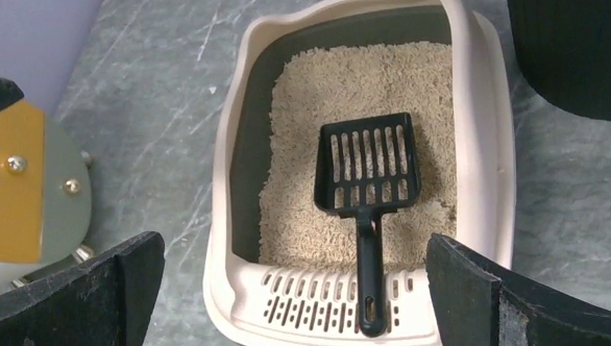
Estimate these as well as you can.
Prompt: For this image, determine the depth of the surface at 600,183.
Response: 393 mm

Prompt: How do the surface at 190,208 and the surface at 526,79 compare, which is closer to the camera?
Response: The surface at 526,79

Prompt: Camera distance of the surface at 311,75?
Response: 539 mm

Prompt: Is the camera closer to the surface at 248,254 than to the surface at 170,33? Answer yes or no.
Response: Yes

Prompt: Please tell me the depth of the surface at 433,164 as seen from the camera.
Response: 449 mm

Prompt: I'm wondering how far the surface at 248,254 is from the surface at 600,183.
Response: 341 mm

